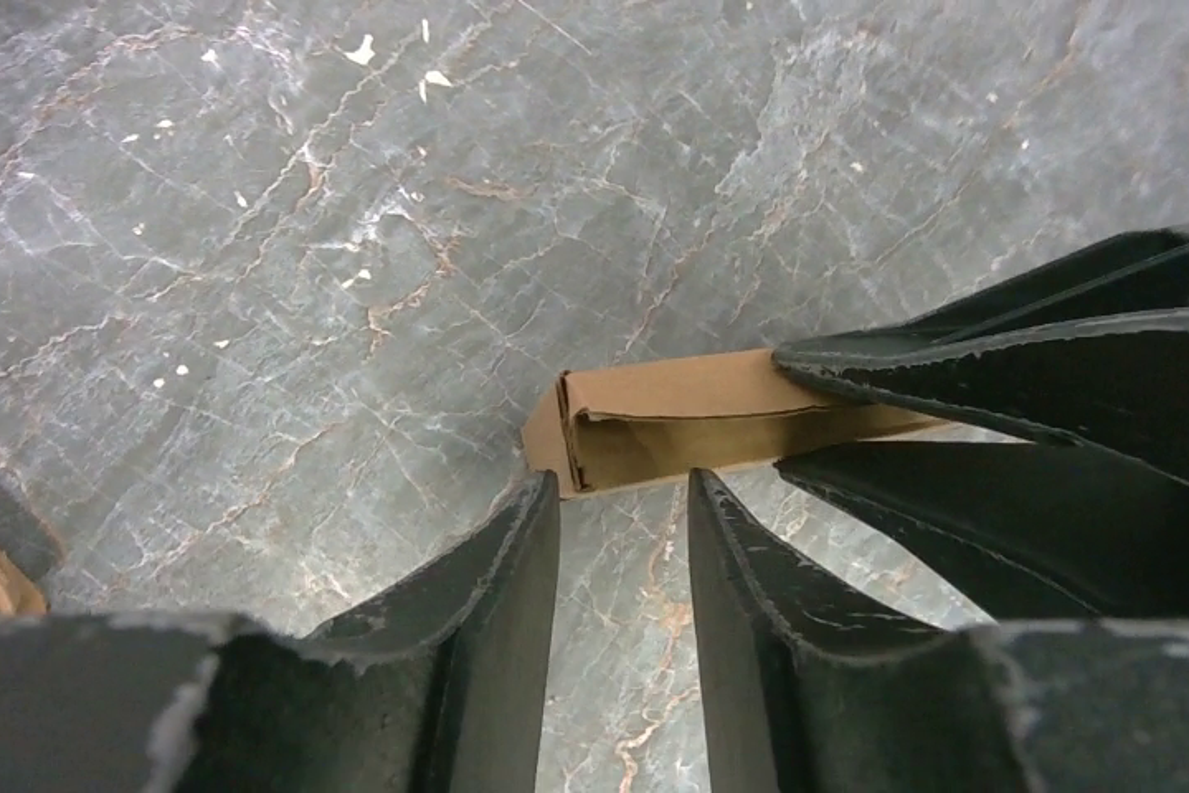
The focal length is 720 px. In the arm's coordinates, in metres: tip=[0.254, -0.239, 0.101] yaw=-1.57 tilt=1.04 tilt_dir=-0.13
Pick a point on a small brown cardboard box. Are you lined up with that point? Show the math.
Small brown cardboard box: at (641, 422)
Going straight down, the gripper lands at: (614, 488)
Gap right in the image: about 0.006 m
Gap up in the image: about 0.015 m
Image right, in the arm's axes = (cos(yaw), sin(yaw)) = (cos(-1.57), sin(-1.57)) = (0.001, -1.000)
Image up, in the arm's axes = (-sin(yaw), cos(yaw)) = (1.000, 0.001)
Move = gap right * image right + gap up * image up = 0.006 * (0.001, -1.000) + 0.015 * (1.000, 0.001) = (0.015, -0.006) m
Target = tip + move = (0.254, -0.239) + (0.015, -0.006) = (0.269, -0.245) m
Distance to move = sqrt(0.015^2 + (-0.006)^2) = 0.016 m
Lined up (within 0.02 m)? 0.016 < 0.02, so yes
